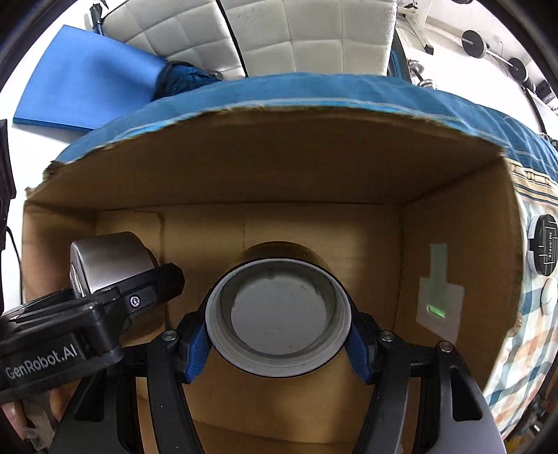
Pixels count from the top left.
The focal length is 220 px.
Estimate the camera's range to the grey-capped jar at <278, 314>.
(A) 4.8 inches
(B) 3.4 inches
B
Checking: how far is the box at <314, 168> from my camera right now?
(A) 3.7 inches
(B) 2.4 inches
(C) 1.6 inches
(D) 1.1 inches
A
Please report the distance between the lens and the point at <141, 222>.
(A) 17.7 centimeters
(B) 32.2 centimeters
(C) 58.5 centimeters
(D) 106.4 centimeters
A
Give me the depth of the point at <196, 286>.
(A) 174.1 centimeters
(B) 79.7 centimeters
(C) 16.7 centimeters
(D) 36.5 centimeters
C
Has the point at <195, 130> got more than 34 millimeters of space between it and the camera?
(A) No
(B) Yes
B
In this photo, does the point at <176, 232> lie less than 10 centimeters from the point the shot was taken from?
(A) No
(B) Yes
A
